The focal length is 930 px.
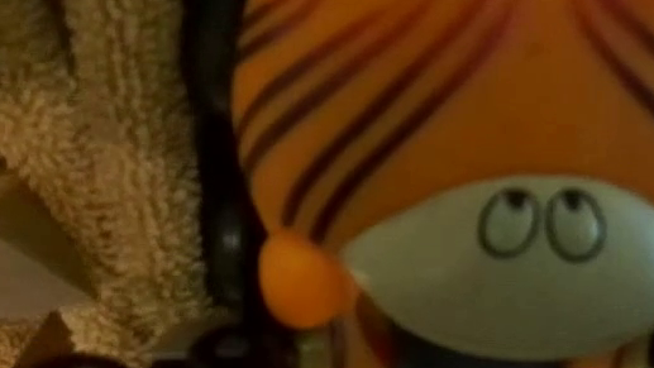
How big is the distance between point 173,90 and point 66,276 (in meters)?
0.045

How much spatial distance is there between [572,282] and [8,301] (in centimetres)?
10.2

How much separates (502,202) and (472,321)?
16mm

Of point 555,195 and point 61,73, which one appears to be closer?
point 555,195

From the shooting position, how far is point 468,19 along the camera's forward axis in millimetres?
111

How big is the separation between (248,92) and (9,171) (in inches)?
2.43

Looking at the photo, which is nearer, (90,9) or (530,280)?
(530,280)

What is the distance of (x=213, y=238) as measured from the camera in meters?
0.156

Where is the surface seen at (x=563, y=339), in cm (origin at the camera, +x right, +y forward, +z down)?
(3.0, 11.9, 2.0)

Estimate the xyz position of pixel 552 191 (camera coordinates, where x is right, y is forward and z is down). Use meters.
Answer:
(0.027, 0.113, 0.001)

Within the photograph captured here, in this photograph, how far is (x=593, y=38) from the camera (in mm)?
110

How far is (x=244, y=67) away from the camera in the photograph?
0.404 ft

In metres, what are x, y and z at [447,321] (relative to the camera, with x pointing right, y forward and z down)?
(0.015, 0.118, 0.017)

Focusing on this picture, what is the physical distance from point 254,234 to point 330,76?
0.047 m

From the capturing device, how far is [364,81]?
0.114 metres

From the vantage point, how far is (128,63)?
140 millimetres

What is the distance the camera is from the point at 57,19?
14.6 cm

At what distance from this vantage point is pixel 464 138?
0.112m

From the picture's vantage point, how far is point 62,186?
0.160 meters

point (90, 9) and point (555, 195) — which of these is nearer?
point (555, 195)
